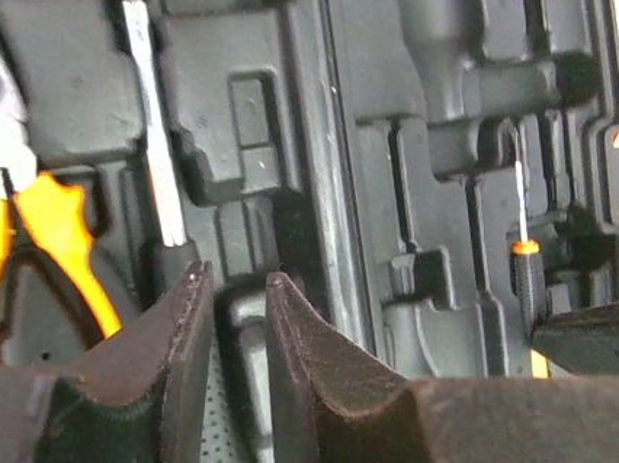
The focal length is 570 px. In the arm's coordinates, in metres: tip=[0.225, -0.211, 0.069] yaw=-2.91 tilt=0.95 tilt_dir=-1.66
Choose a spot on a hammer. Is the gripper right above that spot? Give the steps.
Hammer: at (137, 48)
Where the gripper would land: (190, 268)
Offset right in the image ≈ -0.020 m
Offset up in the image ≈ 0.068 m
Image right, in the arm's axes = (cos(yaw), sin(yaw)) = (cos(-2.91), sin(-2.91)) = (-0.973, -0.230)
Image up, in the arm's axes = (-sin(yaw), cos(yaw)) = (0.230, -0.973)
Move = offset right × image right + offset up × image up = -0.020 × (-0.973, -0.230) + 0.068 × (0.230, -0.973) = (0.035, -0.062) m
Target = tip + move = (0.225, -0.211) + (0.035, -0.062) = (0.260, -0.273) m
Length of the move = √(0.035² + (-0.062)²) = 0.071 m
Lined up (within 0.02 m)? 0.071 ≥ 0.02, so no
